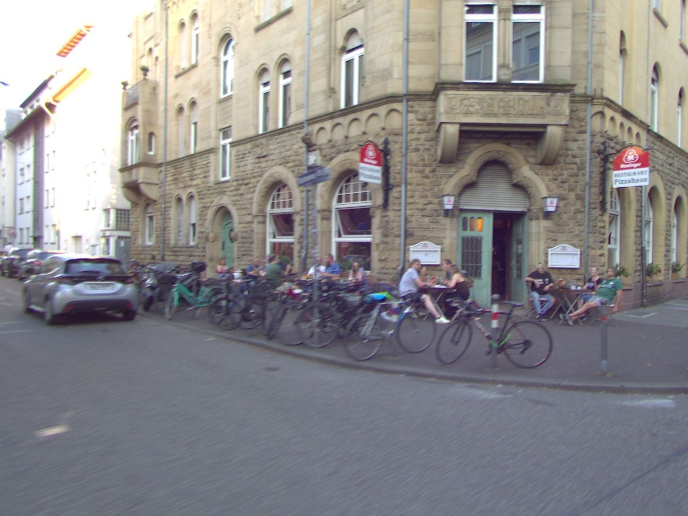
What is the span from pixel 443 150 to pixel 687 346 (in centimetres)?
630

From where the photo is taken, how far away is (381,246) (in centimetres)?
1247

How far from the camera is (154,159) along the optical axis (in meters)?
23.0

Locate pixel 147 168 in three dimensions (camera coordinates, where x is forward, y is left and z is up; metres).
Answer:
(22.80, 9.19, 4.07)

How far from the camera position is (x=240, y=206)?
1760 centimetres

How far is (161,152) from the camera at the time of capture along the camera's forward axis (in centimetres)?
2266

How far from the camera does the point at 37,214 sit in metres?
41.8

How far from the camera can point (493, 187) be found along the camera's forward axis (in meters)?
12.1

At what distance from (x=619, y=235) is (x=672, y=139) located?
186 inches

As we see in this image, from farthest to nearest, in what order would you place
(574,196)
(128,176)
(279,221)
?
(128,176) > (279,221) > (574,196)

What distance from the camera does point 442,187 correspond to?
1188cm

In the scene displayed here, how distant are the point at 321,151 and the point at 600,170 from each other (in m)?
7.58

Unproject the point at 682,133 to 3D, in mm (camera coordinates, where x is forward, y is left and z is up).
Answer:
(17745, -12942, 4579)

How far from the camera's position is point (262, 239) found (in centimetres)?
1677

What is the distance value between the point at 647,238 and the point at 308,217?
10185 mm

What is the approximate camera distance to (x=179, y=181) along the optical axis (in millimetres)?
21398

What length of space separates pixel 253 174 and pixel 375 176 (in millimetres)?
6452

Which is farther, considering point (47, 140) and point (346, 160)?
point (47, 140)

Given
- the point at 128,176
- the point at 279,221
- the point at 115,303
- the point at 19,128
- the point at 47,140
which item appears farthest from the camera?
the point at 19,128

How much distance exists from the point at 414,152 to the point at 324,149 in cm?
327

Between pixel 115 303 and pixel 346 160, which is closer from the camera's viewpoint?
pixel 115 303

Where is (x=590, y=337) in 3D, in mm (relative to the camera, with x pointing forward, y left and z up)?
(8784, -4606, -1429)

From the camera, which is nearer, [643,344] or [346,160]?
[643,344]
